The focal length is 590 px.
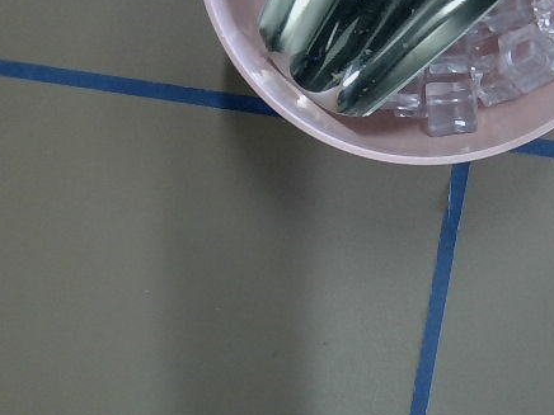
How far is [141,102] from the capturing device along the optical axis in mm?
367

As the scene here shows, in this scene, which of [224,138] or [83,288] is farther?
[83,288]

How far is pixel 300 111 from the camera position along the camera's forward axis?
10.70 inches

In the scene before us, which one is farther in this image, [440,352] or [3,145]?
[3,145]

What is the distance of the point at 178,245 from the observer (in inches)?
14.72

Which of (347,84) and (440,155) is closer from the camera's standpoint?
(440,155)

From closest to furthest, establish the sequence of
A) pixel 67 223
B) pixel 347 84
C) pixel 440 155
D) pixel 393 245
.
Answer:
pixel 440 155 < pixel 347 84 < pixel 393 245 < pixel 67 223

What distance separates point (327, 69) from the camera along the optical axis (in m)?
0.290

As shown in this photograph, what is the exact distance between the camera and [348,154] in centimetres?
35.1

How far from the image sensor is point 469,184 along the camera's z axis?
0.342 m

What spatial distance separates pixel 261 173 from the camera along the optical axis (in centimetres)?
36.1

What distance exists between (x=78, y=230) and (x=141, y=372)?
9.9cm

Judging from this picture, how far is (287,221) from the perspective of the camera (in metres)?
0.361

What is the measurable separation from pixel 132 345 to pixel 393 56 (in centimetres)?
24.4

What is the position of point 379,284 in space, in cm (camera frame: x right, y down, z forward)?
(6.3, 4.8, 35.7)

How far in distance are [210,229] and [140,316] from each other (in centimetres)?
7.3

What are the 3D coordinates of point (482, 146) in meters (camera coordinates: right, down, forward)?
(0.091, -0.027, 0.255)

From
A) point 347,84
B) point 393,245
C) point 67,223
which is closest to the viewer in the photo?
point 347,84

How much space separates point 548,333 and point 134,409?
0.265 metres

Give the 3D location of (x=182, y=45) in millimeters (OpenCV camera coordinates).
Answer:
(-57, -98, 360)

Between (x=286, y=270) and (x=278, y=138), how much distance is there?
3.21 inches

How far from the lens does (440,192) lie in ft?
1.131

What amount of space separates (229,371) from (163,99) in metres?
0.175
